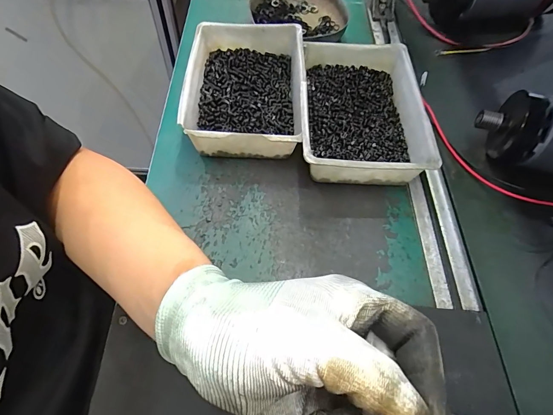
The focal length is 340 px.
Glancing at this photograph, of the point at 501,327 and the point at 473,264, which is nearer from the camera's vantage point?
the point at 501,327

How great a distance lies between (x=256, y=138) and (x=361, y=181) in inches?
4.91

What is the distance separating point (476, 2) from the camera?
51.1cm

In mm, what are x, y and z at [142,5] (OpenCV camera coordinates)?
(-266, -399, 663)

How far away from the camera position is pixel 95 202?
26.1 centimetres

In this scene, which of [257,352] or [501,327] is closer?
[257,352]

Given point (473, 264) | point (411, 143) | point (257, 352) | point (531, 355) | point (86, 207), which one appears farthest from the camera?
point (411, 143)

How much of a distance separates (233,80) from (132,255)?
0.954 ft

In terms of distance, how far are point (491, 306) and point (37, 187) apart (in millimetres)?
399

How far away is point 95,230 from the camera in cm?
25.1

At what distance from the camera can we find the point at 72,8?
67.0cm

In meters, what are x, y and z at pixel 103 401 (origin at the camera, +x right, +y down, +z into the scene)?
(-0.138, 0.154, 0.267)

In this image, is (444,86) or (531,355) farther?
(444,86)

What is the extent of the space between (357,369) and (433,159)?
0.265 metres

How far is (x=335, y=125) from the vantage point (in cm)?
39.7

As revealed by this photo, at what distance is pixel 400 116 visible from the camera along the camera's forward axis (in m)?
0.414

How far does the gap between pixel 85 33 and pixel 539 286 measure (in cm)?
88.5

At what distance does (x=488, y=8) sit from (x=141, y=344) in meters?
0.662

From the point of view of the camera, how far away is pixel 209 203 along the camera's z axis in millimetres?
367

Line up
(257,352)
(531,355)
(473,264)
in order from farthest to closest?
(473,264) > (531,355) > (257,352)

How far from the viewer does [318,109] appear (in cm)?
40.2

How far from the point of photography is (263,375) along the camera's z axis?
0.144 metres

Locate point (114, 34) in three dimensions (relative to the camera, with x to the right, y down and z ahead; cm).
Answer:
(-34.6, -37.0, 71.6)
